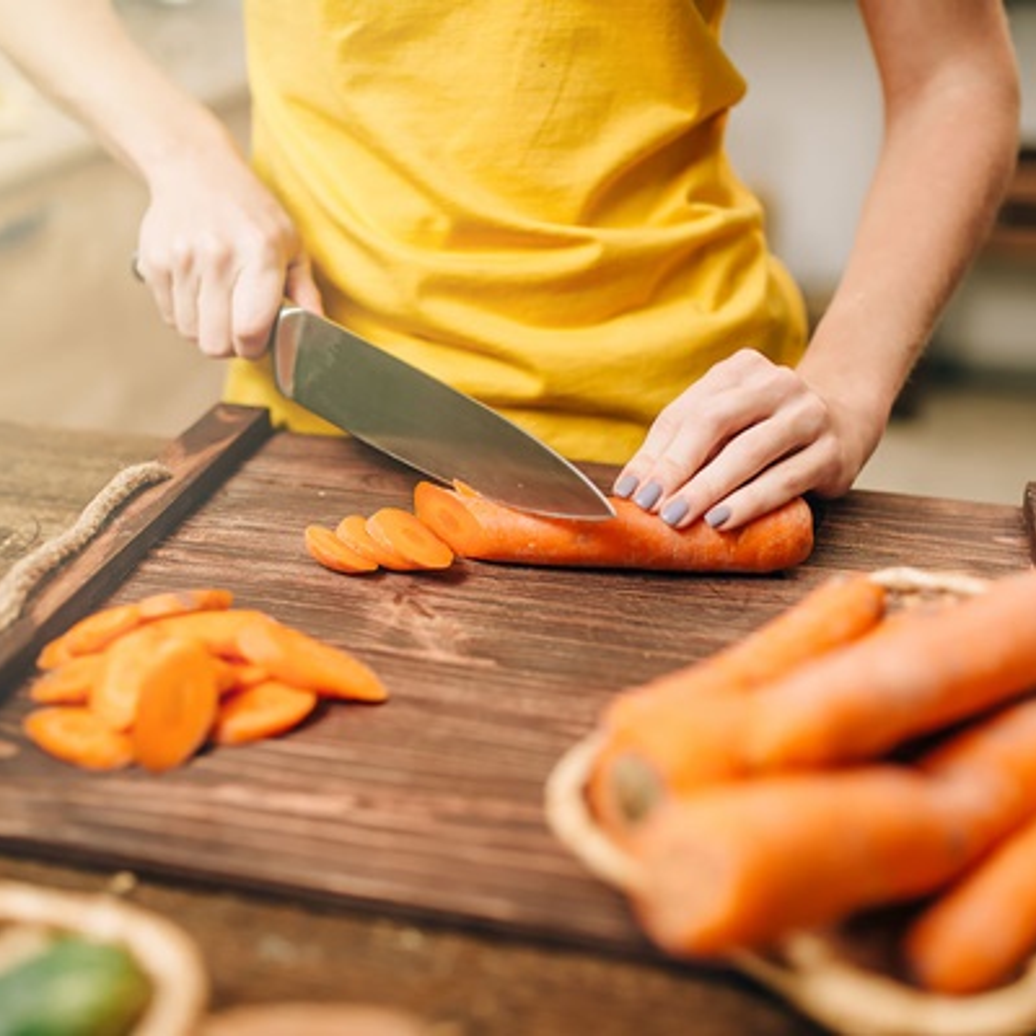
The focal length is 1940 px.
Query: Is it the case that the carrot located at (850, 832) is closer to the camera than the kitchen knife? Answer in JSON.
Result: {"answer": true}
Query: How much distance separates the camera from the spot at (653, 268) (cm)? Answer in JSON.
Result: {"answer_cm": 100.5}
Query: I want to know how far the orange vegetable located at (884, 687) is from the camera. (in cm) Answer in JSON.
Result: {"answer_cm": 65.3}
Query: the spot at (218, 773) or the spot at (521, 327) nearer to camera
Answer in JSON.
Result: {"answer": "spot at (218, 773)"}
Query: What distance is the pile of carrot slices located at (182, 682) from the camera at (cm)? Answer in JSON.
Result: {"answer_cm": 74.9}
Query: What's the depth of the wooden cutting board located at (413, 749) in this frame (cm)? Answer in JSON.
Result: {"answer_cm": 74.3}
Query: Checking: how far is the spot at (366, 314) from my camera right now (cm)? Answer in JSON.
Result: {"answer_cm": 104.6}
